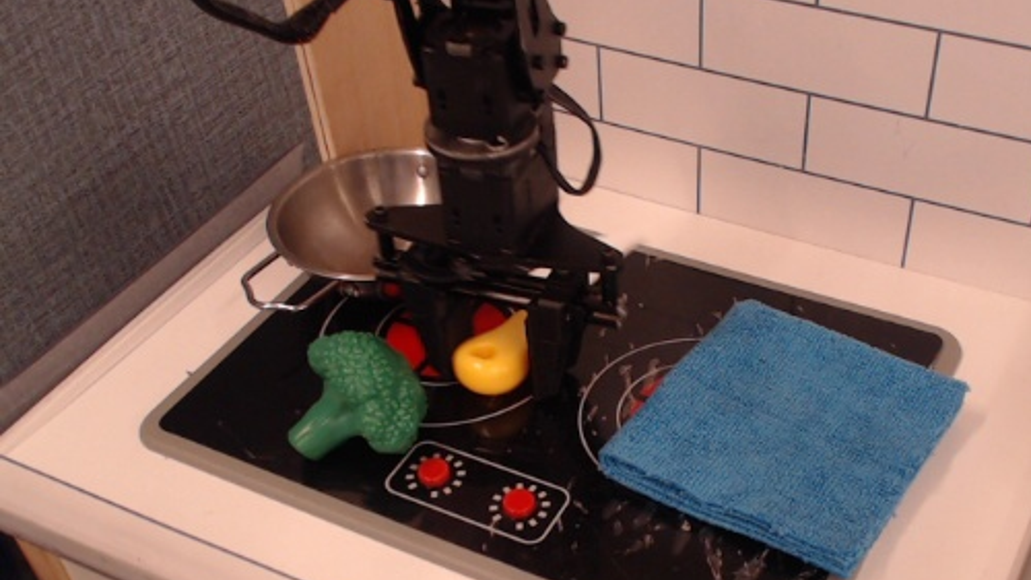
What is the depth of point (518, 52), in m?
0.424
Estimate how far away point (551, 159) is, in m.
0.474
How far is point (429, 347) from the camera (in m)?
0.498
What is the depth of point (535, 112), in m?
0.451
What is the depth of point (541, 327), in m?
0.472
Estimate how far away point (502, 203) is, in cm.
44.5
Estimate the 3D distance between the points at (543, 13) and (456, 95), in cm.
4.0
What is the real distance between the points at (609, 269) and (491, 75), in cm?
8.1
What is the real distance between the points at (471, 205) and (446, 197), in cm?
1.0
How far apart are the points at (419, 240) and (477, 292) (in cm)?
3.0
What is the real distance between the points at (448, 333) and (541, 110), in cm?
10.0
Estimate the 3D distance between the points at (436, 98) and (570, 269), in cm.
8.2
